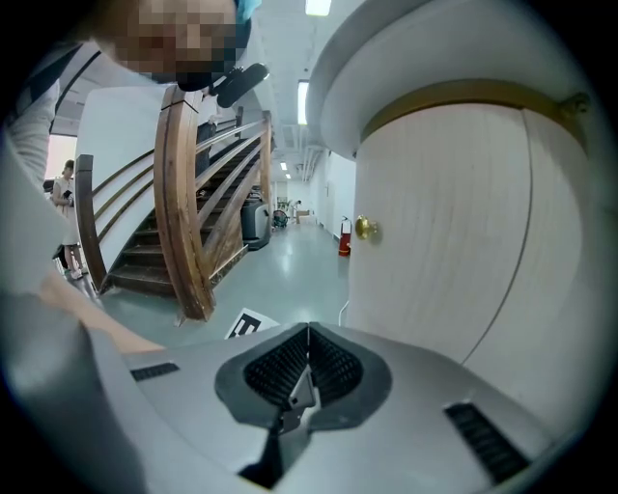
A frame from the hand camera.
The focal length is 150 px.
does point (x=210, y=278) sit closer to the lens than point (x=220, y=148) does Yes
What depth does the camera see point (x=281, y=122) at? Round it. About 242 centimetres.
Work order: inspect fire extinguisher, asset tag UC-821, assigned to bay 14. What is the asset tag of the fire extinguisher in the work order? UC-821
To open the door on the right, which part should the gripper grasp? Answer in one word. Knob
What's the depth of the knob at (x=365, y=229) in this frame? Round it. It's roughly 14 centimetres from the lens.
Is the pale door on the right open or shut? The door is shut.
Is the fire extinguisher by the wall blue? No, the fire extinguisher is red.
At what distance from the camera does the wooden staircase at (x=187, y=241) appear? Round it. Roughly 58 centimetres.
